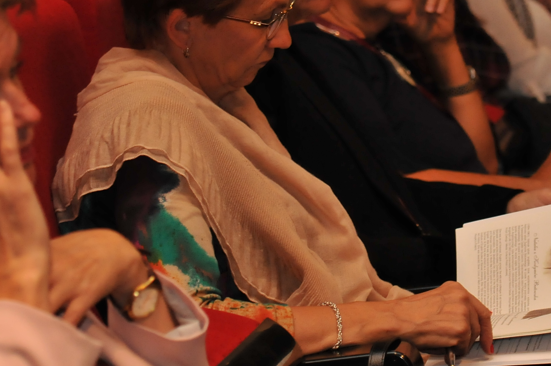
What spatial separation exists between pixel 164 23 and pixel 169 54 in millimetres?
64

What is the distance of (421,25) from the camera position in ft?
15.9

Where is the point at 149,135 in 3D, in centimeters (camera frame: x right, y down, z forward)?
(-16, -6, 307)

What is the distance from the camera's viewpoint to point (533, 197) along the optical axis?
411cm

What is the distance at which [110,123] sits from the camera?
10.2 ft

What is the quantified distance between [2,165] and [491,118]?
3.03m

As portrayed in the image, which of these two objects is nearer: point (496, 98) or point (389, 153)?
point (389, 153)

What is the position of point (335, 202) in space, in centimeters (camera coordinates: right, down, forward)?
(9, 3, 355)

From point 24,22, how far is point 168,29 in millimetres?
195

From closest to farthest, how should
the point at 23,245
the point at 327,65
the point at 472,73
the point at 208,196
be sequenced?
1. the point at 23,245
2. the point at 208,196
3. the point at 327,65
4. the point at 472,73

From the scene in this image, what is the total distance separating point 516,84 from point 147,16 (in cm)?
266

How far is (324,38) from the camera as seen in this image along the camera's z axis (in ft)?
13.9

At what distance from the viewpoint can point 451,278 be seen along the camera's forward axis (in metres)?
3.87

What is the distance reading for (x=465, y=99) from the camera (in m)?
4.94

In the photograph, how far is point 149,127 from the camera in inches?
121

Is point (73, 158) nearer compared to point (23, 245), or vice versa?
point (23, 245)

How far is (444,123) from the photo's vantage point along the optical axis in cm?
453

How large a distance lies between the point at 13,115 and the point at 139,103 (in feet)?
2.30

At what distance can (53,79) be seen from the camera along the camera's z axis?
135 inches

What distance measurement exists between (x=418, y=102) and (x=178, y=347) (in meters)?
1.99

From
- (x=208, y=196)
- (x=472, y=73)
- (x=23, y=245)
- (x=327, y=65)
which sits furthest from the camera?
(x=472, y=73)

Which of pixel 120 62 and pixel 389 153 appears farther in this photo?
pixel 389 153

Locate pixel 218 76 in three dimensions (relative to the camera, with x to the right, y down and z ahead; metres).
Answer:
(-0.08, -0.15, 3.39)
